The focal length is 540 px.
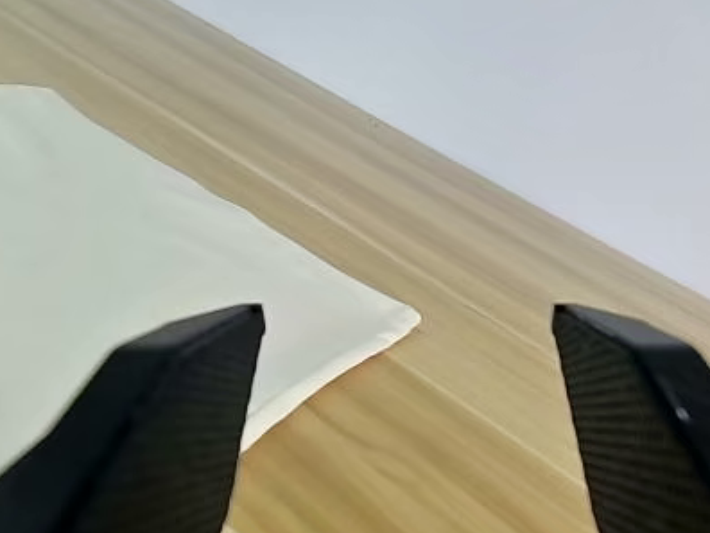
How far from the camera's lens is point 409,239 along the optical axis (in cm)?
39.3

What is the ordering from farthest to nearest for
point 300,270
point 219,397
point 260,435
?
point 300,270 > point 260,435 > point 219,397

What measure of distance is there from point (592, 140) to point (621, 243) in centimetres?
10.3

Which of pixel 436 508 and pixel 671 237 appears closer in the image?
pixel 436 508

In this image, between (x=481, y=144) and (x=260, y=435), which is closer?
(x=260, y=435)

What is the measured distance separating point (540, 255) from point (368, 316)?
0.735ft

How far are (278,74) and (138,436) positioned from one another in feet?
1.834

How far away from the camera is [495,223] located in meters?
0.479

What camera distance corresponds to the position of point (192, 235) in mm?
306

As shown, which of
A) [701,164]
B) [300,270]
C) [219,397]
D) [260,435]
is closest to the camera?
[219,397]

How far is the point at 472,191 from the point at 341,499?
0.364 m

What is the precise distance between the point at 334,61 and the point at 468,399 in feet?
1.334

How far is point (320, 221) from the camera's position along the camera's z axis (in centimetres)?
36.8

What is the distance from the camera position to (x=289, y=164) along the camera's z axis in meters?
0.423

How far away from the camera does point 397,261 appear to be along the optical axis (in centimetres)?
36.2

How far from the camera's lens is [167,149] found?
0.370 m

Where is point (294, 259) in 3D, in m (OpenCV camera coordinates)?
(-0.036, -0.004, 0.324)

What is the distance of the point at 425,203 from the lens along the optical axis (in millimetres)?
455

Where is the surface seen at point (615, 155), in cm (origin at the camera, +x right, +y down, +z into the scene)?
(23.5, -10.0, 49.2)

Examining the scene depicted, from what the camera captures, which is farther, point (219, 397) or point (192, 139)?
point (192, 139)

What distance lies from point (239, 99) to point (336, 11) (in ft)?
0.465

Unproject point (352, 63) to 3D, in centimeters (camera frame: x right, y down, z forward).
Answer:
(-0.3, -20.5, 55.5)

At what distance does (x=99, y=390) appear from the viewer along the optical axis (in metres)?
0.064
